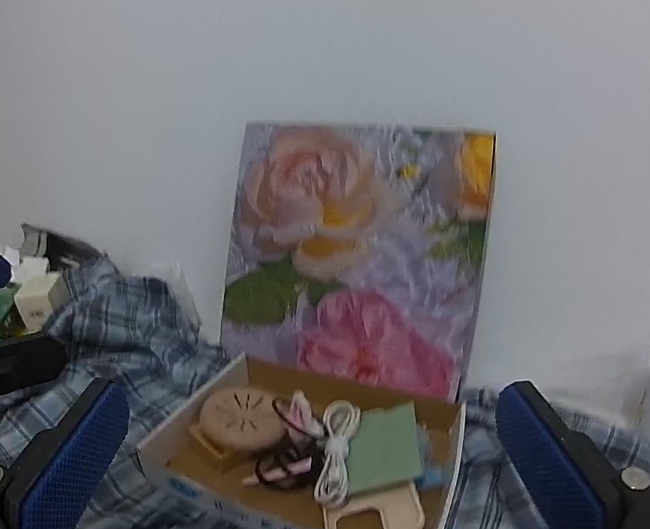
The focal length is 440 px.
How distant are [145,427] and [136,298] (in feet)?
0.68

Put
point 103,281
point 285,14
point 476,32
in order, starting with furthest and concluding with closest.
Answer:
1. point 103,281
2. point 285,14
3. point 476,32

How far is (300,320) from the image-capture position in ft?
1.63

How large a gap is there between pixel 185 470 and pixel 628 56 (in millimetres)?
608

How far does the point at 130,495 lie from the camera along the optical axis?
1.006 feet

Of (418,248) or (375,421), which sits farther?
(418,248)

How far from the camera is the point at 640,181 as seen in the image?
387mm

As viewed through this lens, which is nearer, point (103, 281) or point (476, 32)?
point (476, 32)

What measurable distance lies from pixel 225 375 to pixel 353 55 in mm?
379

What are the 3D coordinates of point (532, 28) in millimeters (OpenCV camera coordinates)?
(227, -252, 387)

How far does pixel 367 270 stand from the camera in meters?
0.47

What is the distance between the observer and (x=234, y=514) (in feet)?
0.93

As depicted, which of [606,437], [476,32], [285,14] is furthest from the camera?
[285,14]

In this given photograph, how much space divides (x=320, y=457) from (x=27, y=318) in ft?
1.45

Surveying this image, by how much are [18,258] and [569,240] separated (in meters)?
0.76

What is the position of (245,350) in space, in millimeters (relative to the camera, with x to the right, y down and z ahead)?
(-98, 106, 529)

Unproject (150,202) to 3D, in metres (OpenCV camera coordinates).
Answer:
(-0.261, -0.093, 0.620)

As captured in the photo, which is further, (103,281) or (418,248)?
(103,281)

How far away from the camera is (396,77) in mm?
455

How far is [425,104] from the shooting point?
45.2 centimetres

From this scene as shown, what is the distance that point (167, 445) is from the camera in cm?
34.5

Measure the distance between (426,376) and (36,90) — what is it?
2.743 ft

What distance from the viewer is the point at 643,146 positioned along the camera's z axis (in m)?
0.38
